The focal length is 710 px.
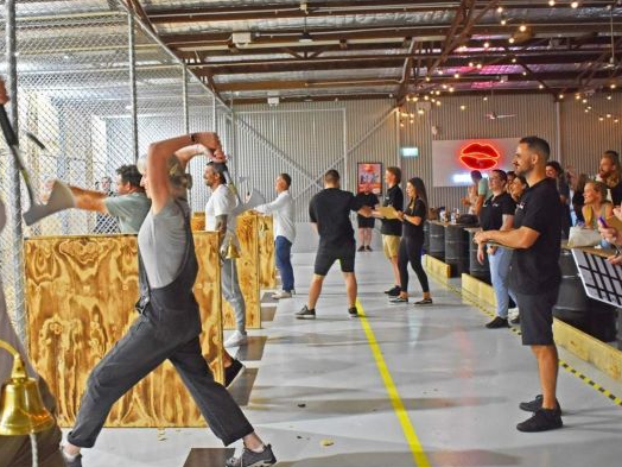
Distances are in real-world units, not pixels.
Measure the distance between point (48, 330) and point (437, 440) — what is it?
8.80ft

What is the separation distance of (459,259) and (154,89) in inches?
304

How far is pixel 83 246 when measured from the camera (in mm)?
4695

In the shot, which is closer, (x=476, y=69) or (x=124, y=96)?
(x=124, y=96)

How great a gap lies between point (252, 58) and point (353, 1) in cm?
489

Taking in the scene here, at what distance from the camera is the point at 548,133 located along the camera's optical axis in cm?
2174

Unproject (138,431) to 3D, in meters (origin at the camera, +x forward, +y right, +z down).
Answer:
(4.84, -1.19, 1.36)

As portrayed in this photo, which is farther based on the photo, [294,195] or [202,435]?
[294,195]

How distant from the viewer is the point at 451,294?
1116 centimetres

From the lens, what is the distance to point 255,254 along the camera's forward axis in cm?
906

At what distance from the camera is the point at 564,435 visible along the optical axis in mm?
4699

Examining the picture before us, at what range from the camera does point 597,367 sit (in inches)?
249

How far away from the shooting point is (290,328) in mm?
8478

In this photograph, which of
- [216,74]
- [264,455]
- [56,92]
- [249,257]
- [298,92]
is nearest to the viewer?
[264,455]

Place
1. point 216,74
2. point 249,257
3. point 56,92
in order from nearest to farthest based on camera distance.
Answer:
point 249,257, point 56,92, point 216,74

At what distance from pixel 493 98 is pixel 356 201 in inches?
529

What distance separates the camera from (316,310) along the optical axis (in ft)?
31.7

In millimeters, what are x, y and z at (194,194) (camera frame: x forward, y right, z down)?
(20394, -3391, -1136)

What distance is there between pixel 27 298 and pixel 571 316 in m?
5.29

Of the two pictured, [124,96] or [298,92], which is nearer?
[124,96]

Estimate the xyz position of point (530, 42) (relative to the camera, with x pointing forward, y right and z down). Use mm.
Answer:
(15185, 4579, -4014)

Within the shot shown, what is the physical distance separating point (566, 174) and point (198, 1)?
32.5 ft

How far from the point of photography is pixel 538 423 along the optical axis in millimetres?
4778
